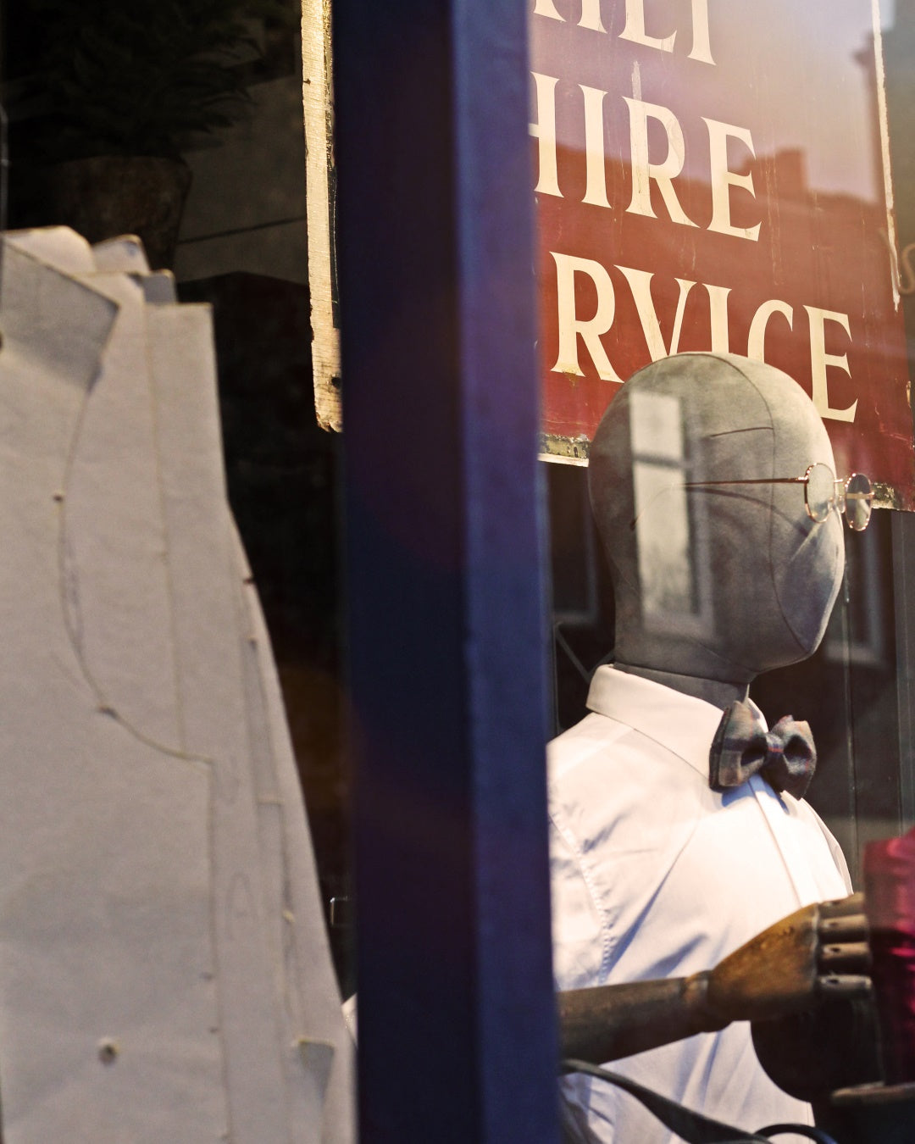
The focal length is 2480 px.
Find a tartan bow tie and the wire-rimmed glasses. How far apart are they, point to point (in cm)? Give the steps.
Tartan bow tie: pixel (761, 752), depth: about 183.5 cm
Wire-rimmed glasses: pixel (814, 493), depth: about 183.3 cm
Difference in the image plane: about 19.5 cm
Depth difference = 183.5 - 183.3 = 0.2 cm
Total distance = sqrt(difference in the image plane^2 + depth difference^2) = sqrt(19.5^2 + 0.2^2) = 19.5 cm
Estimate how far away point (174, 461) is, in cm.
133.2
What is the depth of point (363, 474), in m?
1.29
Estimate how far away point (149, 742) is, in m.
1.29
